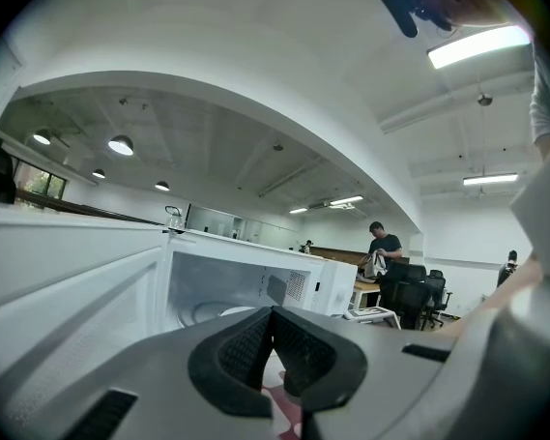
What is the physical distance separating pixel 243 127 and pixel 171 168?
11.214ft

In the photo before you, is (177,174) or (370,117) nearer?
(370,117)

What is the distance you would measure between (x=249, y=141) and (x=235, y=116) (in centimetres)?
71.2

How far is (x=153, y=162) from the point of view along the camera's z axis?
408.7cm

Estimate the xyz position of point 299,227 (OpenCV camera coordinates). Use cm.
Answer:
(95.0, 29.9, 567.9)

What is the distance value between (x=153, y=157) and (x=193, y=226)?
281.9 centimetres

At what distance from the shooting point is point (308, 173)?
12.798ft

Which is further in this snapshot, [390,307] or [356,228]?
[356,228]

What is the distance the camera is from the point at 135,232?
3.91 inches

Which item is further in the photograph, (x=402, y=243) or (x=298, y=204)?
(x=298, y=204)

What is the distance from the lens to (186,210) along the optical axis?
4.70 m

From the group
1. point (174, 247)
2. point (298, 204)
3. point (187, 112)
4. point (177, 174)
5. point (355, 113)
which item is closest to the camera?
point (174, 247)

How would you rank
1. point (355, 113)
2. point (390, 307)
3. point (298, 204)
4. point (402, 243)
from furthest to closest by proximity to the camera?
point (298, 204), point (402, 243), point (355, 113), point (390, 307)

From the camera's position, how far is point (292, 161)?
3.61 metres

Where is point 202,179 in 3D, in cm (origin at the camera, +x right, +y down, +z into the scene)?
(-261.6, -151.8, 490.8)

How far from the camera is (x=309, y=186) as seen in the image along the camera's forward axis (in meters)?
4.53

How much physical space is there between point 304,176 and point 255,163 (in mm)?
1423

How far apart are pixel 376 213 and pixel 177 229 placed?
5.32 metres

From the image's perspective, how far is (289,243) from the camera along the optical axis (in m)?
5.57

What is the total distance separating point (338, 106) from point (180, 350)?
242.1cm

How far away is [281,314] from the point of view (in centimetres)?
8.6

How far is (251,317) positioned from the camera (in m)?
0.08

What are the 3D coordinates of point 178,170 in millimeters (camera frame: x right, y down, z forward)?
(-3427, -1832, 4539)
